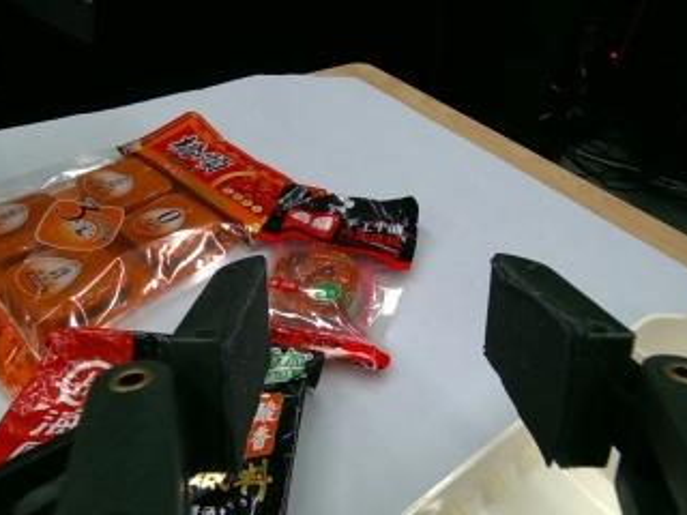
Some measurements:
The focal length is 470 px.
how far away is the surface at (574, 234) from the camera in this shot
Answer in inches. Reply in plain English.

The z-distance from the camera to the surface at (574, 234) is 15.2 in.

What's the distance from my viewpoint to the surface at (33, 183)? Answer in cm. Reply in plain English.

The camera sees the surface at (33, 183) at a depth of 36.3 cm.

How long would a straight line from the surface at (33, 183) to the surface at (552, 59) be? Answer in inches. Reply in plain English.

The surface at (33, 183) and the surface at (552, 59) sit about 60.1 in from each other.

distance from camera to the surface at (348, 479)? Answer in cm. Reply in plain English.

The z-distance from the camera to the surface at (348, 479) is 23.2 cm.

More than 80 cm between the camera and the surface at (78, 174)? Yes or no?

No

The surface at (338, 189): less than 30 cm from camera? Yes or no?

No

